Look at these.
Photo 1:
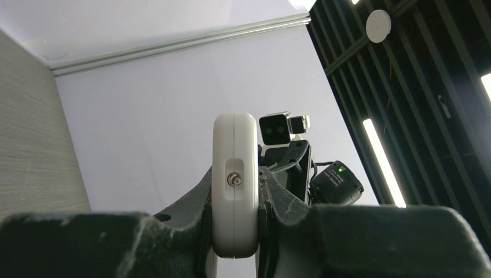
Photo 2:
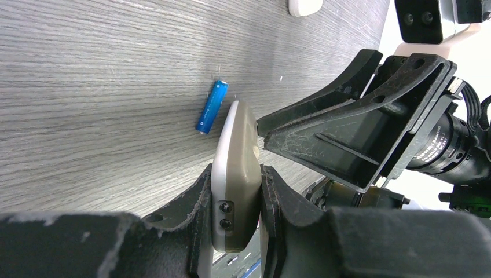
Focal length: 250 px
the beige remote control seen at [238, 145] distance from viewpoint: 0.118 m
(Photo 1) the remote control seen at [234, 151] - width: 0.017 m
